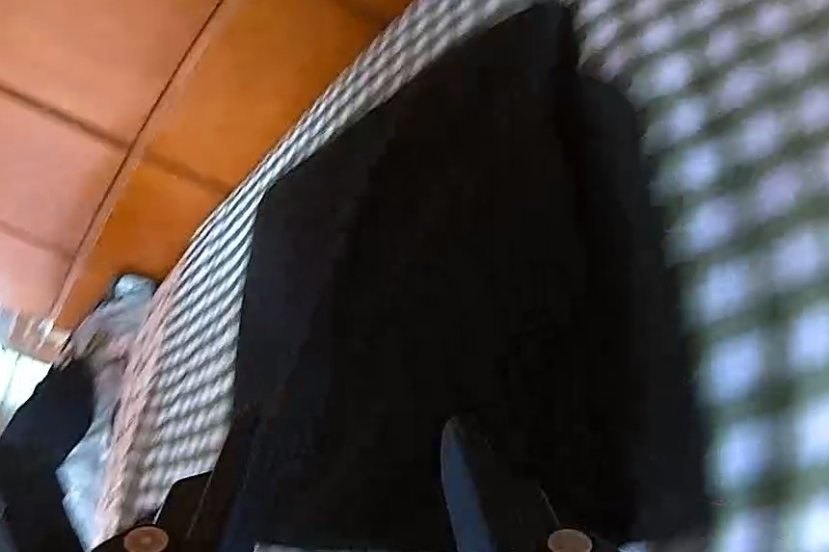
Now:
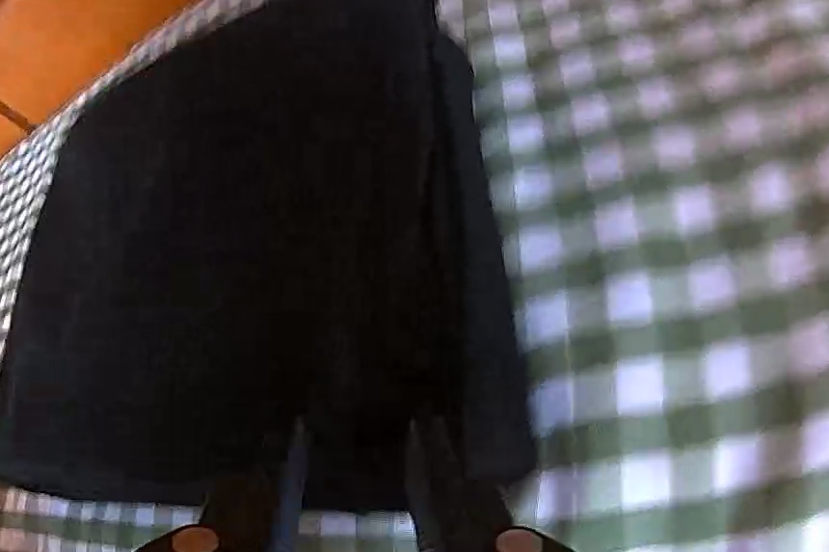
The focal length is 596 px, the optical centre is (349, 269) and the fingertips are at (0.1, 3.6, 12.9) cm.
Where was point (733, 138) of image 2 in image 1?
out of view
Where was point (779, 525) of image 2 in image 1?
out of view
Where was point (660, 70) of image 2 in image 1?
[818, 74]
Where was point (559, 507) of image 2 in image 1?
out of view
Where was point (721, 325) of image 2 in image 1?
out of view
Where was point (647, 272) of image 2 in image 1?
[828, 306]
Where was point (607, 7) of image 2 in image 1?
[758, 9]
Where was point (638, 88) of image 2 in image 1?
[801, 98]
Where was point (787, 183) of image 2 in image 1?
out of view
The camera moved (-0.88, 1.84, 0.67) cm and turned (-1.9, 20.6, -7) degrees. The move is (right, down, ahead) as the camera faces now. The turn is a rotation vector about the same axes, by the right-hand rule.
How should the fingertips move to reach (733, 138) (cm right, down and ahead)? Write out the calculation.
In image 1: out of view, so can't triangulate
Estimated depth ≈ 17.1 cm
Right of the camera ≈ 13.3 cm
Down from the camera ≈ -4.5 cm
Offset = (right, down, depth) - fingertips = (13.3, -4.5, 17.1) - (0.1, 3.6, 12.9) = (13.2, -8.1, 4.2) cm
Would closing now pinch that exact spot? no
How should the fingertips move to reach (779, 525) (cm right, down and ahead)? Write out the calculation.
In image 1: out of view, so can't triangulate
Estimated depth ≈ 11.3 cm
Right of the camera ≈ 11.1 cm
Down from the camera ≈ 6.6 cm
Offset = (right, down, depth) - fingertips = (11.1, 6.6, 11.3) - (0.1, 3.6, 12.9) = (11.0, 3.0, -1.6) cm
Would closing now pinch that exact spot? no
